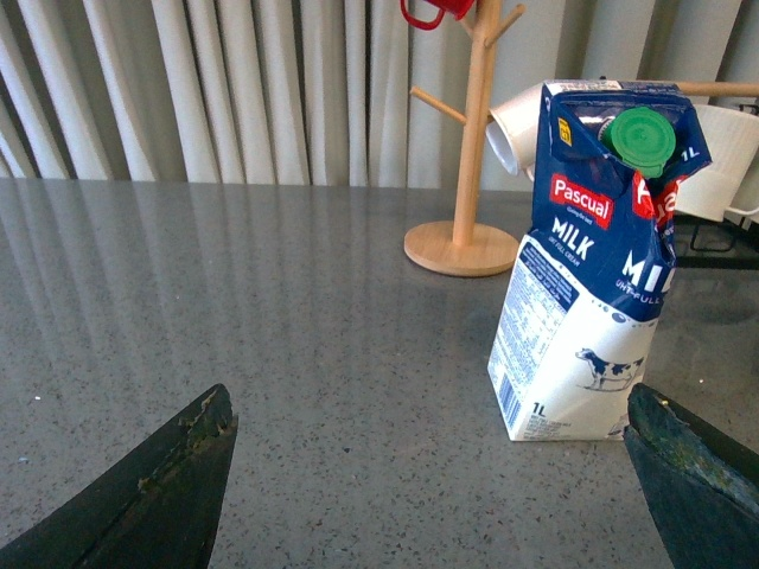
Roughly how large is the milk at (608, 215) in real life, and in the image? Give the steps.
Real size ~ 19.8 cm
Opposite edges: (565, 439), (634, 83)
Size in the image = sqrt((634 - 565)**2 + (439 - 83)**2) = 363 px
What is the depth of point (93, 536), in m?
0.060
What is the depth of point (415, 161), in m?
0.703
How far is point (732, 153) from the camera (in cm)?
43.1
